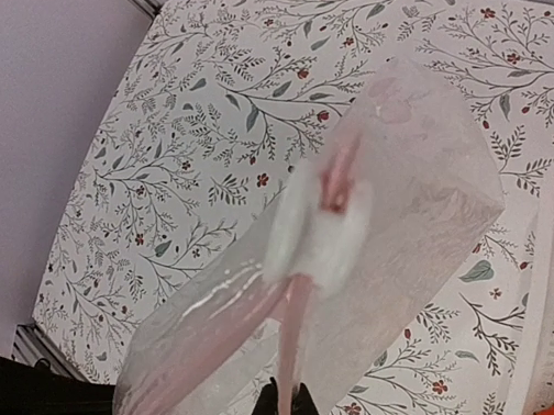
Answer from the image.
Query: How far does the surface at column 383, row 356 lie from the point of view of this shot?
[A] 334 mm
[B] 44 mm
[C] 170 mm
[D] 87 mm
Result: A
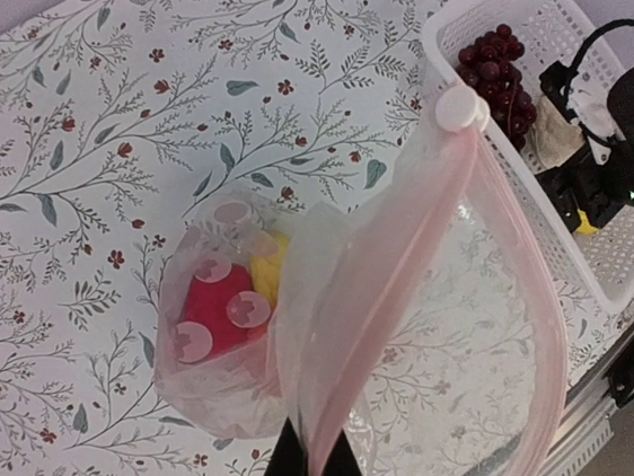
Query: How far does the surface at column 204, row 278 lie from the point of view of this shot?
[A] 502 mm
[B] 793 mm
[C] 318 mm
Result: C
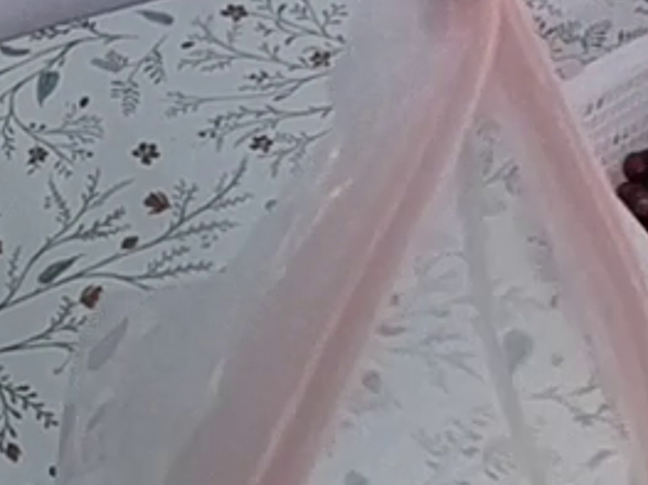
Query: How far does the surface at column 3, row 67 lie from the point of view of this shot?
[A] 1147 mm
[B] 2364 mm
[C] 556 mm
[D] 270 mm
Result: C
